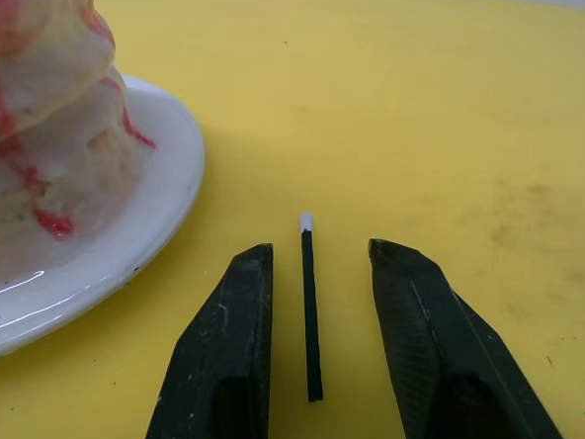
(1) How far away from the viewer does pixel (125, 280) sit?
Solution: 8.8 cm.
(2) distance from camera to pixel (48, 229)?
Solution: 8.7 cm.
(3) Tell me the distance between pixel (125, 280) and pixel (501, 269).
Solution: 10.2 cm.
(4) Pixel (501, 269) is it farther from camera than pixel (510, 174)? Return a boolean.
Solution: False
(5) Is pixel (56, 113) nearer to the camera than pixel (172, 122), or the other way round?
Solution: Pixel (56, 113).
